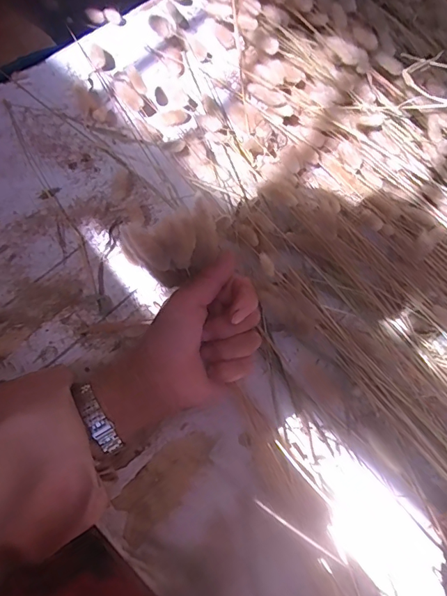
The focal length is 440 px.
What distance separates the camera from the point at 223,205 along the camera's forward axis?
17.09 inches

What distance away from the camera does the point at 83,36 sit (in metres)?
0.566

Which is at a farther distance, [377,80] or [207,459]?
[377,80]

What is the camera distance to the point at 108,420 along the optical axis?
0.307 m

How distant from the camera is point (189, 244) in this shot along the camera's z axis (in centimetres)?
33.4

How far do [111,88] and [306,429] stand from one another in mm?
435

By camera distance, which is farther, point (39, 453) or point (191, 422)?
point (191, 422)

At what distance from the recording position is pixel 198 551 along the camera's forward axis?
1.041ft

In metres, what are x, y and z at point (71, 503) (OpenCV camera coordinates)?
(-0.097, 0.131, 0.278)

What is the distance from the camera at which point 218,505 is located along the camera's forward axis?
1.083ft

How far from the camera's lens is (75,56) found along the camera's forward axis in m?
0.574

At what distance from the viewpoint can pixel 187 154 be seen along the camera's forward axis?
472 mm

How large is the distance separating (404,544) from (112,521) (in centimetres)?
21.9

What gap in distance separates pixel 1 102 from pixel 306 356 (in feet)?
1.471

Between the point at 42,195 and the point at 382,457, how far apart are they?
0.396 m

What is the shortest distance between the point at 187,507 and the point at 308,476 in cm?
9.5

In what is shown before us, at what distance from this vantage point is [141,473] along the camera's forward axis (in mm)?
339

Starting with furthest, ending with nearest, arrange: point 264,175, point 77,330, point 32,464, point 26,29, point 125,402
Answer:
point 26,29, point 264,175, point 77,330, point 125,402, point 32,464

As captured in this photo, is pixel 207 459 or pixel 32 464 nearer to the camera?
pixel 32 464

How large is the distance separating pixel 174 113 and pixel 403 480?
1.384 feet

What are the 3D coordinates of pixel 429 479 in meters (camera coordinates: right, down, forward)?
(0.166, 0.146, 0.353)

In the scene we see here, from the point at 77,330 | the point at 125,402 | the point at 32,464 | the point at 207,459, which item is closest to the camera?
the point at 32,464

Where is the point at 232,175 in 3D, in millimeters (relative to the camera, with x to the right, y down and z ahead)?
(9, -134, 476)
